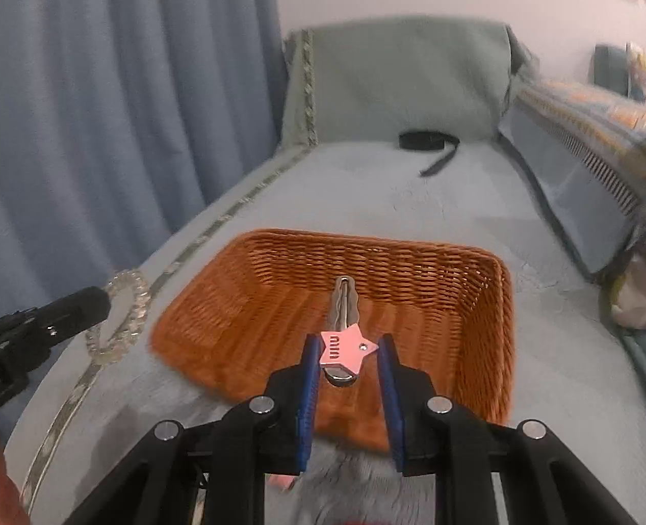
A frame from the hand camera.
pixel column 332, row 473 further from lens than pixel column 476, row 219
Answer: nope
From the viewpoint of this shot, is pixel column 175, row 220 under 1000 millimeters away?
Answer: yep
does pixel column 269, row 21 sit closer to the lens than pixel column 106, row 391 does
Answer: nope
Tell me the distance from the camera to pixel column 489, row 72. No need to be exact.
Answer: 766 millimeters
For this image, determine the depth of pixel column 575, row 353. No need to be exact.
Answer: 228 millimeters
